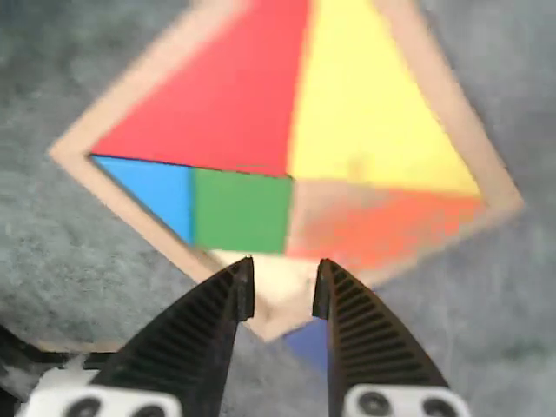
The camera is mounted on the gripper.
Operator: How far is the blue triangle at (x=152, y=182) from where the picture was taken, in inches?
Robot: Approximately 5.9 inches.
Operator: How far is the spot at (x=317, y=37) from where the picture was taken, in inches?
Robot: Approximately 4.8 inches.
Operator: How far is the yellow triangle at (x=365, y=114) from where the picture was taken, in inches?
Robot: Approximately 5.2 inches.
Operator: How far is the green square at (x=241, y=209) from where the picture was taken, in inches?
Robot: Approximately 6.1 inches.
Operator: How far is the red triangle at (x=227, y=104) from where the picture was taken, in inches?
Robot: Approximately 5.3 inches.
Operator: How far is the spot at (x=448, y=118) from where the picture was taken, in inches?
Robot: Approximately 5.2 inches.
